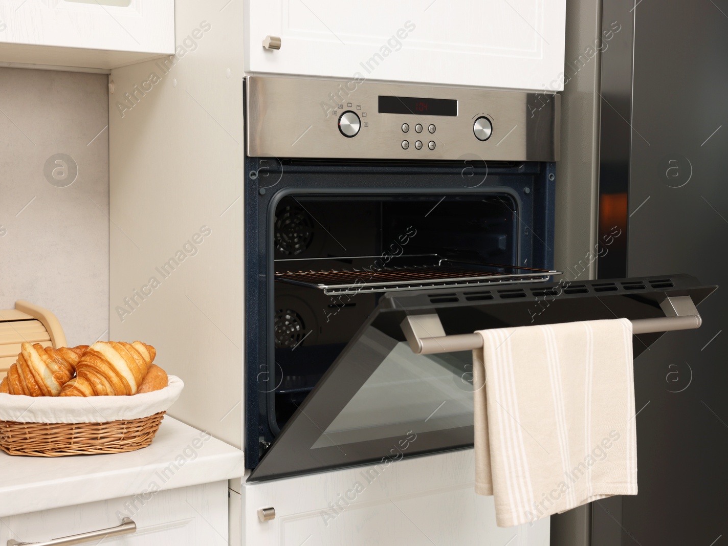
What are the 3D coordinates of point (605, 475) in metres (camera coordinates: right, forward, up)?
(0.35, 1.13, -0.30)

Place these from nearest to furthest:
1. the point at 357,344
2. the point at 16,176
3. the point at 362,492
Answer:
the point at 357,344 → the point at 362,492 → the point at 16,176

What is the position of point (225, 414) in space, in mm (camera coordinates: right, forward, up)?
(-214, 1200, -218)

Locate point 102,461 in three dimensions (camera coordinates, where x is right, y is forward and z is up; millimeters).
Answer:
(-373, 1113, -270)

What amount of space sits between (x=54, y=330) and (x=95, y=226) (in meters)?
0.29

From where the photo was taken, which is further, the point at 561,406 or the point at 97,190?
the point at 97,190

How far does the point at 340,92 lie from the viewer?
115 cm

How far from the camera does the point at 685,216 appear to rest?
1.32 meters

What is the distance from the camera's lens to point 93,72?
157 cm

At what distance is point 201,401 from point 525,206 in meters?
0.65

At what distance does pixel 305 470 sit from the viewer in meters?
1.20

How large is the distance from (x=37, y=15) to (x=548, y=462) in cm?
102

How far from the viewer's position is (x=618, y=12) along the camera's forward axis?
1.30 m

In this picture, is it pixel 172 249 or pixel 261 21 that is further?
pixel 172 249

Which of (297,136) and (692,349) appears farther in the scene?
(692,349)

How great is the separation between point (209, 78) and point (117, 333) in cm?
65

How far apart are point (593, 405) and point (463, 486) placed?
335 mm

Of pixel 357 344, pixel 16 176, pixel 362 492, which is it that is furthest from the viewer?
pixel 16 176

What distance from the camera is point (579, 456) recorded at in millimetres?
1098

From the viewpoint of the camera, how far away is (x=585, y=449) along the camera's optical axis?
1.10 metres

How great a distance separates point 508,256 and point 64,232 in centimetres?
89

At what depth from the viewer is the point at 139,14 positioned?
128 cm

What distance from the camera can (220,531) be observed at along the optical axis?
3.90ft
